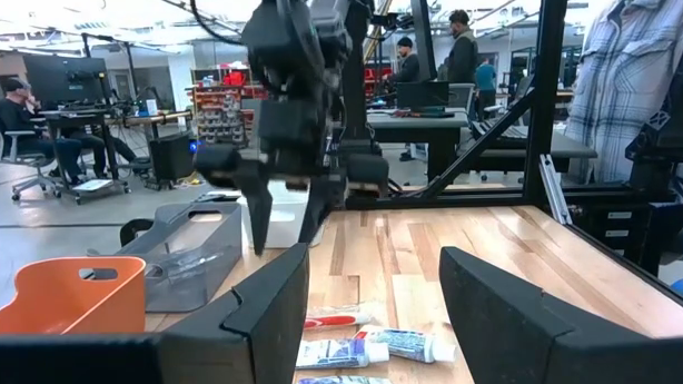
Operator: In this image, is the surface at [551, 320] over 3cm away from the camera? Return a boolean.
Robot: True
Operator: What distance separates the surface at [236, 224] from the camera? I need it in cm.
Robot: 51.4cm.
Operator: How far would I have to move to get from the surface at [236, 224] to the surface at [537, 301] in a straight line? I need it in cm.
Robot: 48.4cm.
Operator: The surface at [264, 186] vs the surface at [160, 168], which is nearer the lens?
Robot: The surface at [264, 186].
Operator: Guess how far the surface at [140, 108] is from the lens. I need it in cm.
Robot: 363.3cm.
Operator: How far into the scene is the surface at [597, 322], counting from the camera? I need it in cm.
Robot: 6.2cm.
